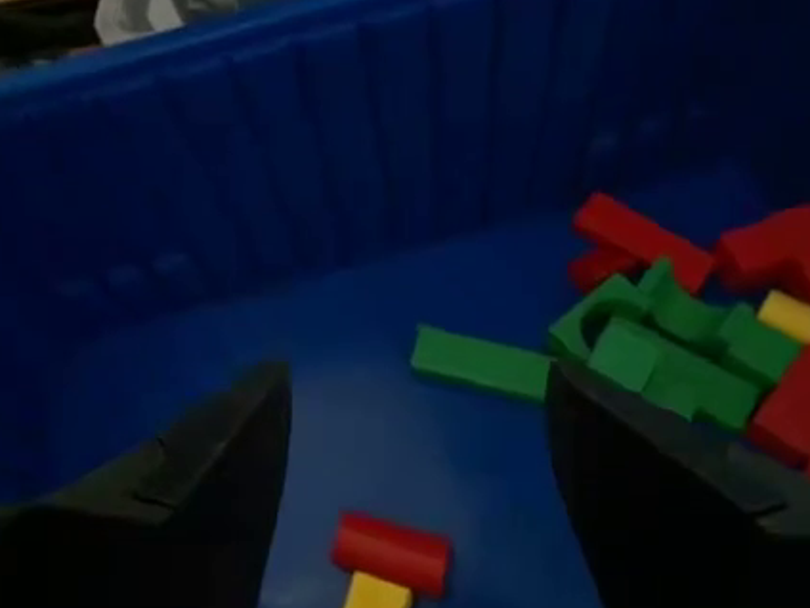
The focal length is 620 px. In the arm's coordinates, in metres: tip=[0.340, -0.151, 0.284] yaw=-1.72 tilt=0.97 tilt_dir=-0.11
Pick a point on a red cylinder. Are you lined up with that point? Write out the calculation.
Red cylinder: at (392, 551)
Going straight down, the gripper lands at: (408, 594)
Error right in the image ≈ -0.007 m
Error up in the image ≈ 0.020 m
Image right, in the arm's axes = (cos(yaw), sin(yaw)) = (cos(-1.72), sin(-1.72)) = (-0.149, -0.989)
Image up, in the arm's axes = (-sin(yaw), cos(yaw)) = (0.989, -0.149)
Move = error right · image right + error up · image up = -0.007 · (-0.149, -0.989) + 0.020 · (0.989, -0.149) = (0.021, 0.004) m
Target = tip + move = (0.340, -0.151) + (0.021, 0.004) = (0.361, -0.147) m
Distance to move = √(0.021² + 0.004²) = 0.021 m
Lined up (within 0.02 m)? 0.021 ≥ 0.02, so no
